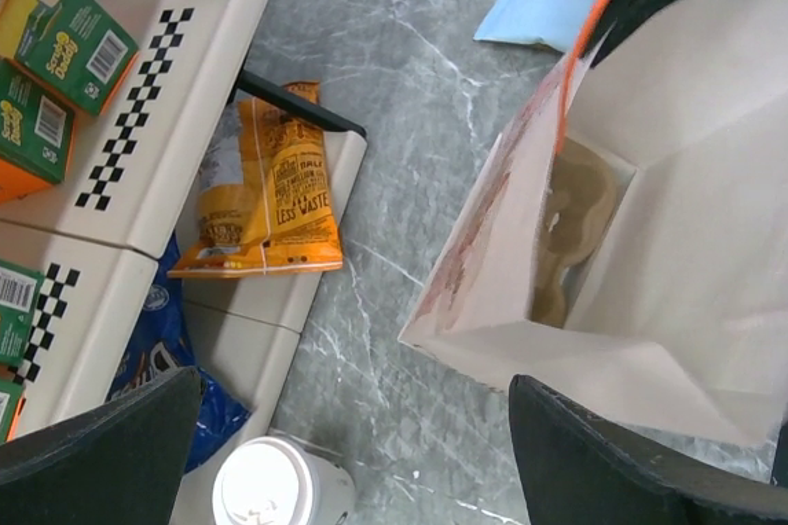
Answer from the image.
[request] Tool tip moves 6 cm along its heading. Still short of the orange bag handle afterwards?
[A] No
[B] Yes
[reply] [B]
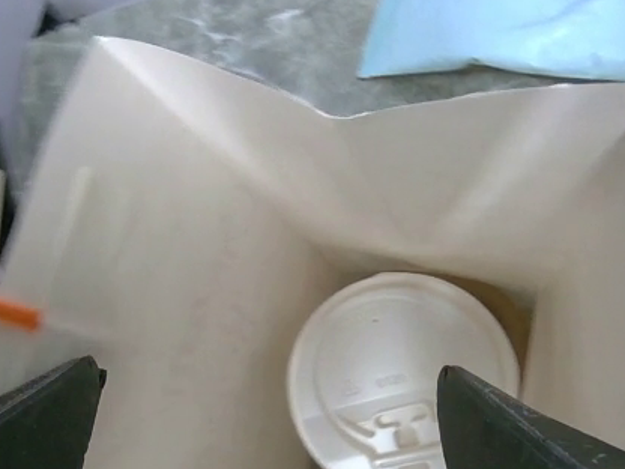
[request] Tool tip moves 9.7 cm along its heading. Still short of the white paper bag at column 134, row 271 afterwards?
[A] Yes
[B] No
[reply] [B]
